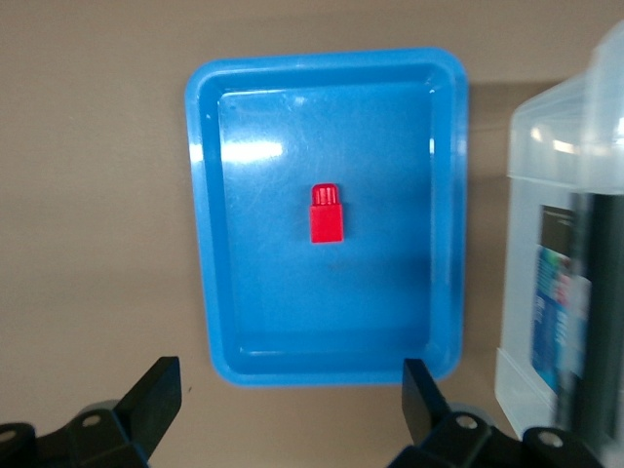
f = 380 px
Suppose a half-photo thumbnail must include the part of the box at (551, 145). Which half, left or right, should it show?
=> Right.
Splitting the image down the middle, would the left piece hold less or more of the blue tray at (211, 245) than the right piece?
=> More.
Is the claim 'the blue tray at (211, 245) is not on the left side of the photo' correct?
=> No.
